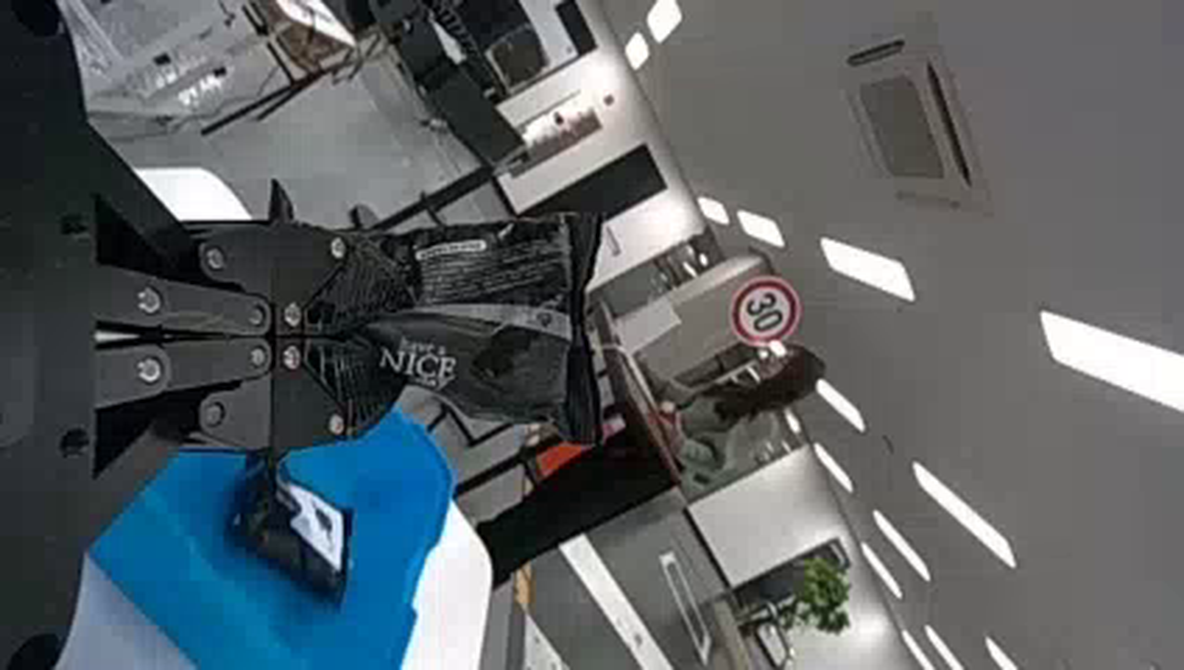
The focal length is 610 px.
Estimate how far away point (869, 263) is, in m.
4.25
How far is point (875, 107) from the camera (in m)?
3.25
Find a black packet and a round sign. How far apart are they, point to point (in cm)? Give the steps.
Black packet: pixel (289, 526), depth ≈ 42.7 cm
Round sign: pixel (766, 302), depth ≈ 380.8 cm
Gap across the image ≈ 130.4 cm
Depth gap = 380.8 - 42.7 = 338.1 cm
Distance = √(gap across the image² + depth gap²) = √(130.4² + 338.1²) = 362.4 cm
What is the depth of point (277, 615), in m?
0.42
